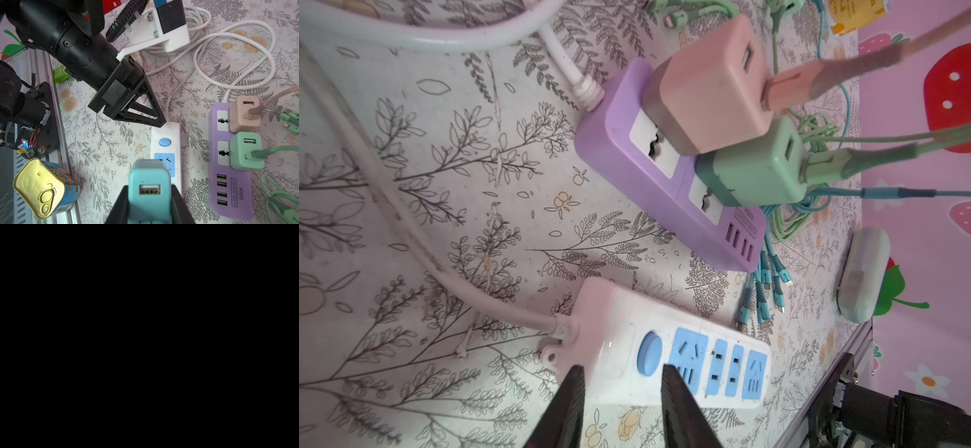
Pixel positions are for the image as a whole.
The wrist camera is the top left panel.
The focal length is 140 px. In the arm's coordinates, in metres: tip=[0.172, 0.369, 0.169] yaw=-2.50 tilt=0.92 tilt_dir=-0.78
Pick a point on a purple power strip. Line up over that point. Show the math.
Purple power strip: pixel (230, 187)
Going straight down, the gripper lands at: (148, 194)
Gap right in the image ~ 0.093 m
Gap up in the image ~ 0.001 m
Image right, in the arm's axes = (cos(yaw), sin(yaw)) = (cos(-2.50), sin(-2.50)) = (-0.801, -0.598)
Image up, in the arm's axes = (-sin(yaw), cos(yaw)) = (0.598, -0.801)
Move = gap right * image right + gap up * image up = 0.093 * (-0.801, -0.598) + 0.001 * (0.598, -0.801) = (-0.074, -0.056) m
New position = tip + move = (0.172, 0.369) + (-0.074, -0.056) = (0.098, 0.313) m
Length of the move = sqrt((-0.074)**2 + (-0.056)**2) = 0.093 m
Lined up before the move (within 0.02 m)? 0.093 >= 0.02, so no
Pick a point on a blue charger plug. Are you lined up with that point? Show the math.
Blue charger plug: pixel (148, 179)
Going straight down, the gripper lands at: (148, 194)
Gap right in the image ~ 0.004 m
Gap up in the image ~ 0.009 m
Image right, in the arm's axes = (cos(yaw), sin(yaw)) = (cos(-2.50), sin(-2.50)) = (-0.801, -0.598)
Image up, in the arm's axes = (-sin(yaw), cos(yaw)) = (0.598, -0.801)
Move = gap right * image right + gap up * image up = 0.004 * (-0.801, -0.598) + 0.009 * (0.598, -0.801) = (0.002, -0.010) m
New position = tip + move = (0.172, 0.369) + (0.002, -0.010) = (0.174, 0.359) m
Length of the move = sqrt(0.002**2 + (-0.010)**2) = 0.010 m
Lined up (within 0.02 m)? 0.010 < 0.02, so yes
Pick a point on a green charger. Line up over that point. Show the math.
Green charger: pixel (246, 150)
Going straight down, the gripper lands at: (148, 194)
Gap right in the image ~ 0.104 m
Gap up in the image ~ 0.041 m
Image right, in the arm's axes = (cos(yaw), sin(yaw)) = (cos(-2.50), sin(-2.50)) = (-0.801, -0.598)
Image up, in the arm's axes = (-sin(yaw), cos(yaw)) = (0.598, -0.801)
Move = gap right * image right + gap up * image up = 0.104 * (-0.801, -0.598) + 0.041 * (0.598, -0.801) = (-0.059, -0.095) m
New position = tip + move = (0.172, 0.369) + (-0.059, -0.095) = (0.113, 0.274) m
Length of the move = sqrt((-0.059)**2 + (-0.095)**2) = 0.112 m
Lined up before the move (within 0.02 m)? 0.112 >= 0.02, so no
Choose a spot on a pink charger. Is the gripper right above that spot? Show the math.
Pink charger: pixel (244, 116)
Going straight down, the gripper lands at: (148, 194)
Gap right in the image ~ 0.111 m
Gap up in the image ~ 0.080 m
Image right, in the arm's axes = (cos(yaw), sin(yaw)) = (cos(-2.50), sin(-2.50)) = (-0.801, -0.598)
Image up, in the arm's axes = (-sin(yaw), cos(yaw)) = (0.598, -0.801)
Move = gap right * image right + gap up * image up = 0.111 * (-0.801, -0.598) + 0.080 * (0.598, -0.801) = (-0.041, -0.130) m
New position = tip + move = (0.172, 0.369) + (-0.041, -0.130) = (0.131, 0.239) m
Length of the move = sqrt((-0.041)**2 + (-0.130)**2) = 0.136 m
Lined up (within 0.02 m)? 0.136 >= 0.02, so no
